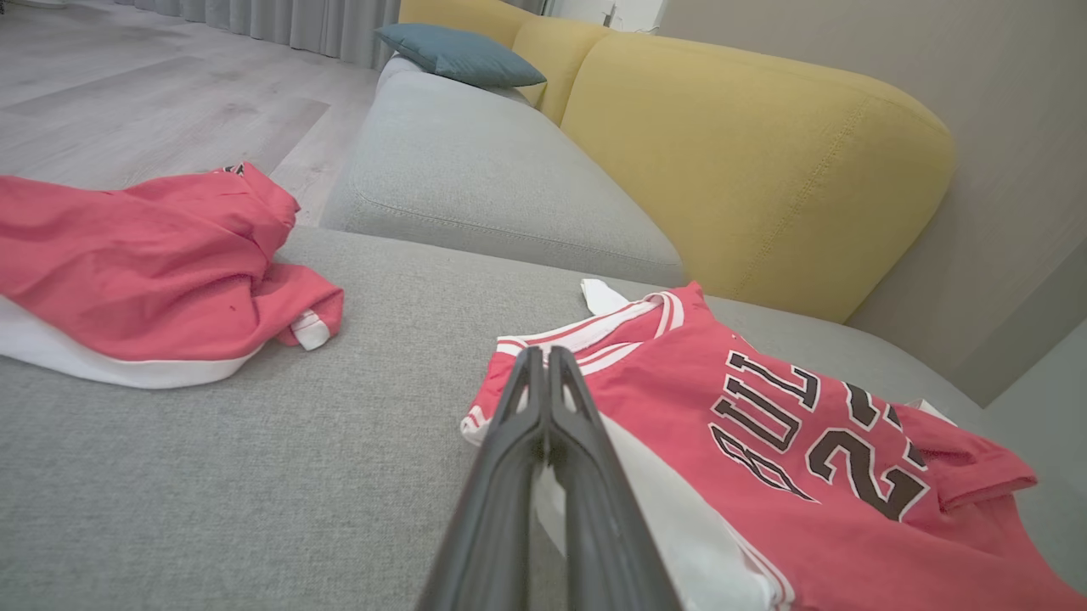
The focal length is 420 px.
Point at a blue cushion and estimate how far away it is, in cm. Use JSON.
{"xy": [459, 56], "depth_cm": 137.8}
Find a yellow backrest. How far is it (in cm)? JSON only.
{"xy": [764, 169], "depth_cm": 62.7}
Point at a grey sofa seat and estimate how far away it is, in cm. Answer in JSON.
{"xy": [212, 475], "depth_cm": 15.9}
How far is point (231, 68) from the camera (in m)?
1.931
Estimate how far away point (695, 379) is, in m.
0.247
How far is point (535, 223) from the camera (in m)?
0.586
